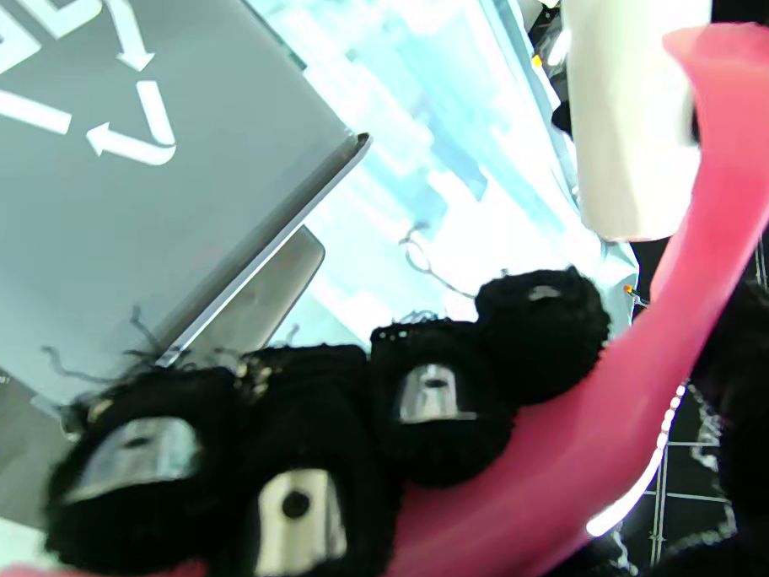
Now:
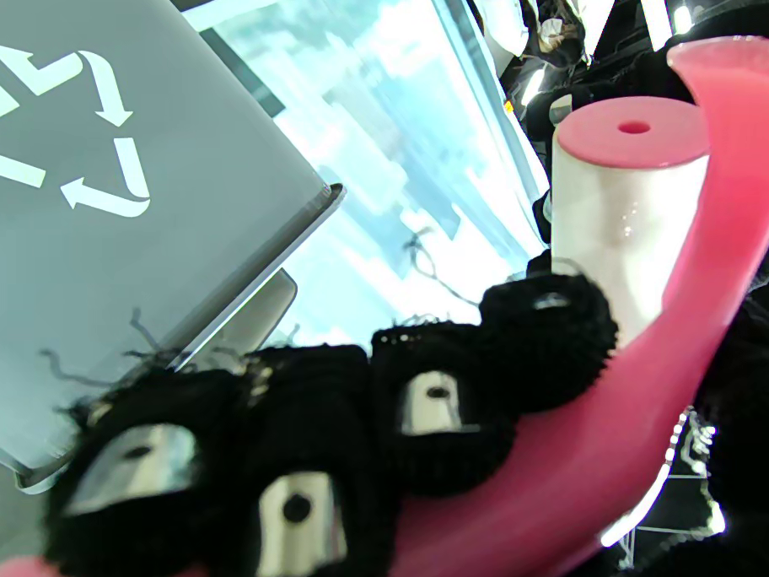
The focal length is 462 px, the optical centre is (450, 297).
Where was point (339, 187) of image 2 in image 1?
[365, 137]
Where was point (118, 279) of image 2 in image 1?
[148, 228]
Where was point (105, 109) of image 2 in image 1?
[126, 51]
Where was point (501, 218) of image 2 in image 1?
[529, 180]
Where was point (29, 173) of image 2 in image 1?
[55, 117]
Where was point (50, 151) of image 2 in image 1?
[74, 95]
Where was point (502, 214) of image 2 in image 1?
[530, 176]
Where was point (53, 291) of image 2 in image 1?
[85, 239]
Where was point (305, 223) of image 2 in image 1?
[332, 173]
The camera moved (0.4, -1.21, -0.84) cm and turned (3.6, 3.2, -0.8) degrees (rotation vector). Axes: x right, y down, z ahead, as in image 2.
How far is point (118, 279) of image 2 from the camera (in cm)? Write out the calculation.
Match in image 1: (148, 228)
Lens distortion: small
With the camera's turn undone = (148, 228) rotated by (-3.6, -3.2, 0.8) degrees = (113, 251)
Parallax in y = 251 - 279 = -28 px
Pixels from centre = 251 - 297 = -46 px
Depth = (focal length * move down - pixels from centre * move ahead) / parallax = (462 * (-1.21) - (-46) * (-0.84)) / (-28) = (-559.02 - 38.64) / (-28) = -597.66 / (-28) = 21.3 cm
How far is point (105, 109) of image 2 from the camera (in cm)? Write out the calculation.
Match in image 1: (126, 51)
Lens distortion: small
With the camera's turn undone = (126, 51) rotated by (-3.6, -3.2, 0.8) degrees = (101, 73)
Parallax in y = 73 - 109 = -36 px
Pixels from centre = 73 - 297 = -224 px
Depth = (focal length * move down - pixels from centre * move ahead) / parallax = (462 * (-1.21) - (-224) * (-0.84)) / (-36) = (-559.02 - 188.16) / (-36) = -747.18 / (-36) = 20.8 cm
